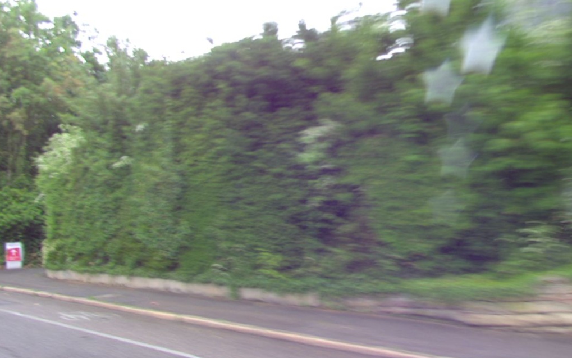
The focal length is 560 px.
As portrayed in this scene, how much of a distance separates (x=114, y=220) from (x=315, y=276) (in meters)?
8.15

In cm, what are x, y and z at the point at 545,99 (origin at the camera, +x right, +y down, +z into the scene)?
(398, -118, 833)

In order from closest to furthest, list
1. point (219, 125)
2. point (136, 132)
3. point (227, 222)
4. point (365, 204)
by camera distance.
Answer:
point (365, 204)
point (227, 222)
point (219, 125)
point (136, 132)

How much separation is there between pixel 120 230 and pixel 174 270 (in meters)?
2.85

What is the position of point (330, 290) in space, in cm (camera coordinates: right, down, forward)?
(83, 202, 1027)

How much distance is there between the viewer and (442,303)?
8482 millimetres

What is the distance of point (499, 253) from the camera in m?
8.87

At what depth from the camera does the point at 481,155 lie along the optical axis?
28.3ft

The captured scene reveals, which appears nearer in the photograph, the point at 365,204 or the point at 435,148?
the point at 435,148

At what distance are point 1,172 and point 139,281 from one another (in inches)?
698

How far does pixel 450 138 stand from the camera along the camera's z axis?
8.91 meters

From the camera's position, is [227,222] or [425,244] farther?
[227,222]

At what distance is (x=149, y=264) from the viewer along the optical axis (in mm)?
14953

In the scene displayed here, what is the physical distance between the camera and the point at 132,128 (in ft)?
56.2

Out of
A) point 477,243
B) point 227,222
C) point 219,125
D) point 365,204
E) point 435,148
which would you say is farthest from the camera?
point 219,125

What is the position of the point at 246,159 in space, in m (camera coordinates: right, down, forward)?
(-0.82, -0.40, 12.27)

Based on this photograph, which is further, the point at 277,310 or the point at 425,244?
the point at 277,310

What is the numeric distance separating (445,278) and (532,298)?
1.54 meters

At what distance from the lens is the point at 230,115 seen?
12.4 m

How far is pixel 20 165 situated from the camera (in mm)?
27838

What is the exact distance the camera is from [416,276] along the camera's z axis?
9.09 metres

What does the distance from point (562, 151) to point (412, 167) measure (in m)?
2.35

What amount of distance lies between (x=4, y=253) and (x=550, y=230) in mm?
24154
